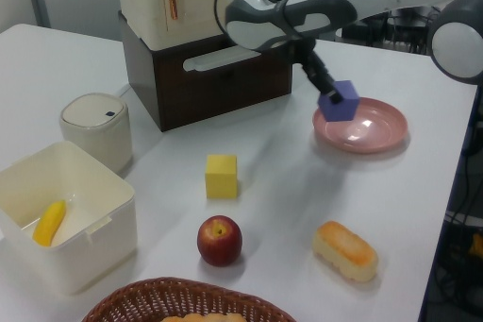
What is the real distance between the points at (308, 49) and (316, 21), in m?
0.258
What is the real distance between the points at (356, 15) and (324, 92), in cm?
32.0
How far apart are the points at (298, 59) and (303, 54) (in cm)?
1.3
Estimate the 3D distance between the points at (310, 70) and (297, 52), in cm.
4.4
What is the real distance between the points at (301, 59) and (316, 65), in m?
0.033
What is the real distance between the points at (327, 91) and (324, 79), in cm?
3.2
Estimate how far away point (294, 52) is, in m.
1.106
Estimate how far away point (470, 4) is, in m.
0.647
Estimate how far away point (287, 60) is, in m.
1.129
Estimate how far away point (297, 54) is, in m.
1.107
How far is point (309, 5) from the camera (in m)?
0.841
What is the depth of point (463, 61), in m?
0.649
